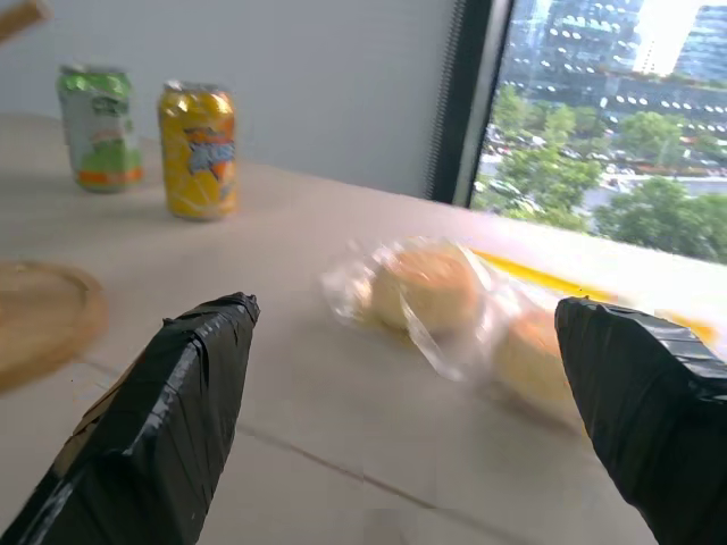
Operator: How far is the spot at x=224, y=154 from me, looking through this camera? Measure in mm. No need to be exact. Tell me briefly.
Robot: Approximately 393mm.
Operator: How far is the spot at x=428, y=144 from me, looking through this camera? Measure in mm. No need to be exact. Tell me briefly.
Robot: Approximately 719mm.
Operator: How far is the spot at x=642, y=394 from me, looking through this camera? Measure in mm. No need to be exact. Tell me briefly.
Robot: Approximately 70mm.
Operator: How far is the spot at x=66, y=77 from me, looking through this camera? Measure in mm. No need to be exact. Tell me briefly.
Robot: Approximately 394mm.
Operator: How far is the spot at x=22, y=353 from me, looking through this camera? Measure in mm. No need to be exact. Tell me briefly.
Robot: Approximately 223mm.
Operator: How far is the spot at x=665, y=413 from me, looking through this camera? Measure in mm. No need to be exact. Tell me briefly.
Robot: Approximately 64mm.
